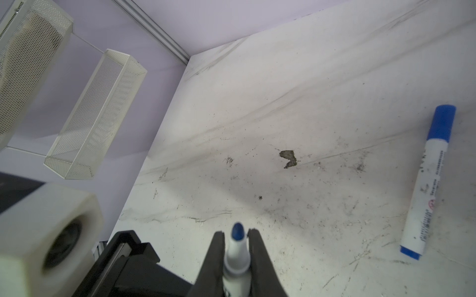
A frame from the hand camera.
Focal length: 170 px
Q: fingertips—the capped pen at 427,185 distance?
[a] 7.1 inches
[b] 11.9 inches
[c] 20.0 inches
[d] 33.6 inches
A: [a]
